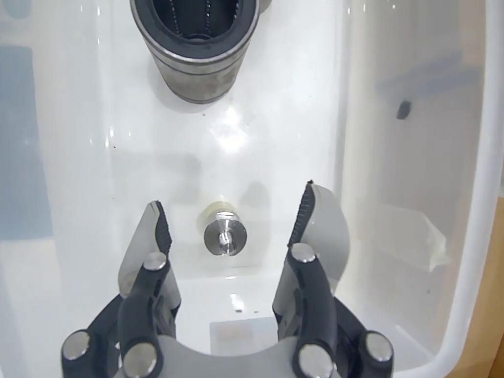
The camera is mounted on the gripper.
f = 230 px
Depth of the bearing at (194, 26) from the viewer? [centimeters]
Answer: 13.3 centimeters
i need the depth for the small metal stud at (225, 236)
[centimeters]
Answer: 13.1 centimeters
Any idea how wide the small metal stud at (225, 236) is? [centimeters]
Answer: 2.5 centimeters
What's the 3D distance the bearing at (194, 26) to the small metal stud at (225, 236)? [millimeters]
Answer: 123 millimeters
